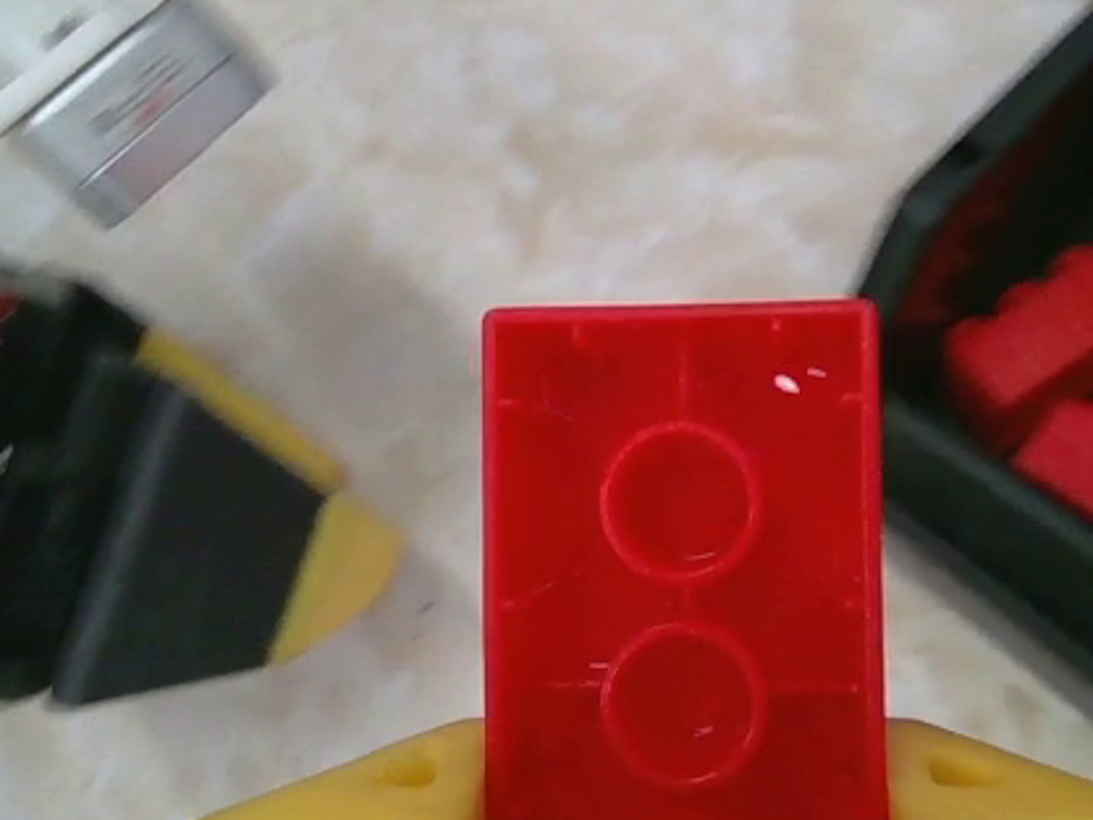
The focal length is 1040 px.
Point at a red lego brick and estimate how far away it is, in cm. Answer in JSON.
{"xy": [682, 816], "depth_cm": 7.9}
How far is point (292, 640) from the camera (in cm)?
19.7
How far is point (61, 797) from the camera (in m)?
0.254
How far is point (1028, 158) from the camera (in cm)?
21.2
